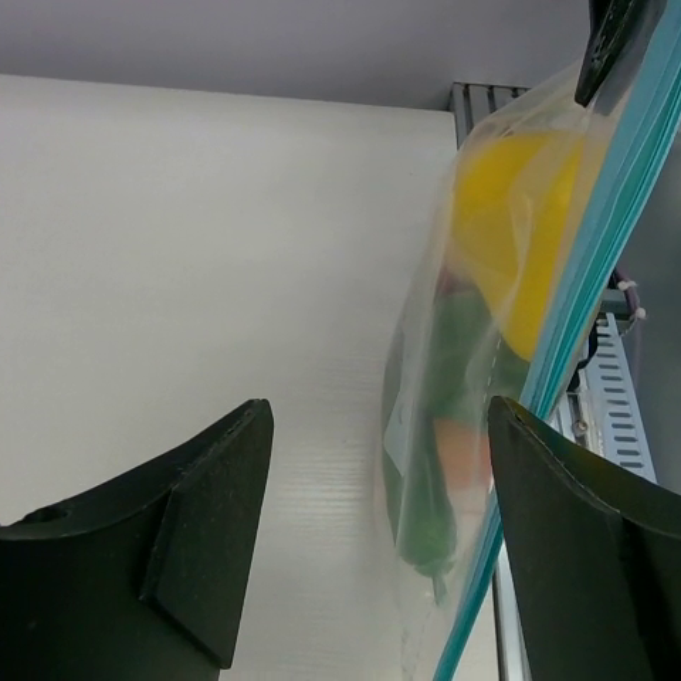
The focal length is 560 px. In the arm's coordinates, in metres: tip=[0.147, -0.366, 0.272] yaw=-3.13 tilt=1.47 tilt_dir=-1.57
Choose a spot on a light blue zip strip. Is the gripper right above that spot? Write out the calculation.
Light blue zip strip: pixel (671, 64)
Going straight down, the gripper lands at: (361, 592)
Offset right in the picture ≈ 0.064 m
Offset up in the picture ≈ 0.054 m
Picture right, in the arm's axes = (cos(yaw), sin(yaw)) = (cos(-3.13), sin(-3.13)) = (-1.000, -0.012)
Picture up, in the arm's axes = (-sin(yaw), cos(yaw)) = (0.012, -1.000)
Move = offset right × picture right + offset up × picture up = 0.064 × (-1.000, -0.012) + 0.054 × (0.012, -1.000) = (-0.063, -0.055) m
Goal = tip + move = (0.147, -0.366) + (-0.063, -0.055) = (0.084, -0.421) m
Length of the move = √((-0.063)² + (-0.055)²) = 0.084 m
Lined up (within 0.02 m)? 0.084 ≥ 0.02, so no
